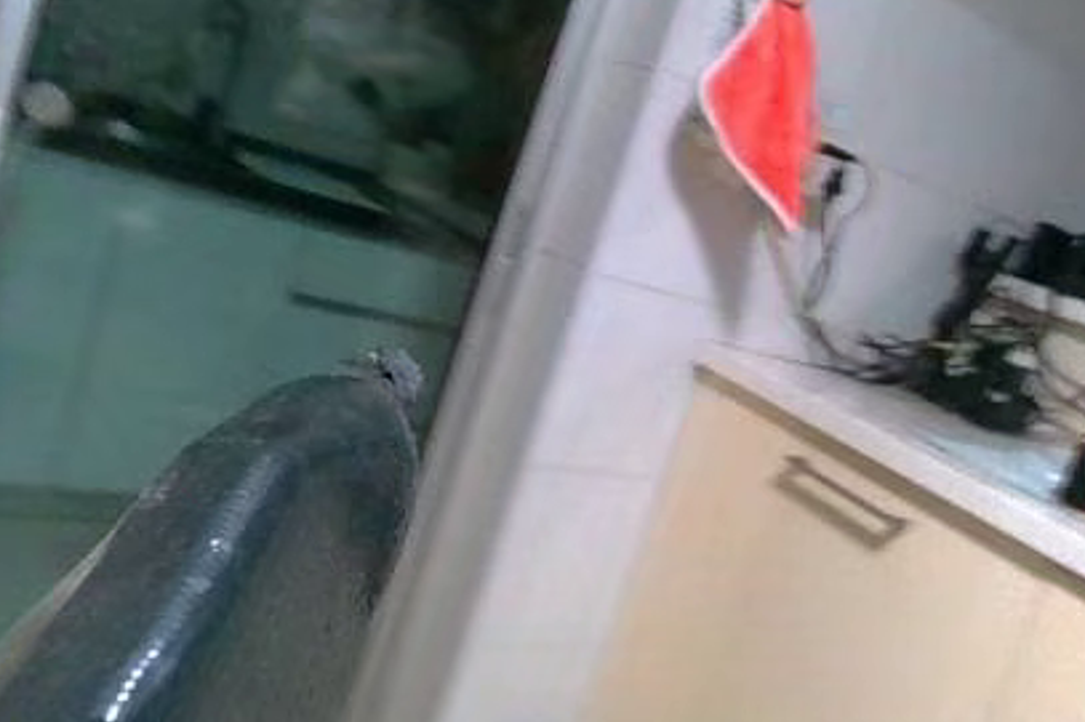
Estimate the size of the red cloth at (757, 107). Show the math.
Physical span ~ 19.2 cm
Endpoints: (757, 9), (757, 193)
Span in pixels = 193 - 9 = 184 px
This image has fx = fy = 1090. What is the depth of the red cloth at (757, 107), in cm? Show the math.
Distance from the camera = focal length * physical span / span in pixels = 1090 * 19.2 / 184 = 113.7 cm
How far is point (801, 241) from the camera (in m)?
1.32
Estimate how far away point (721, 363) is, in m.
1.29
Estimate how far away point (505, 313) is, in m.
1.25
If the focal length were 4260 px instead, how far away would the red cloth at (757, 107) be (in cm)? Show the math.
Distance from the camera = focal length * physical span / span in pixels = 4260 * 19.2 / 184 = 444.5 cm
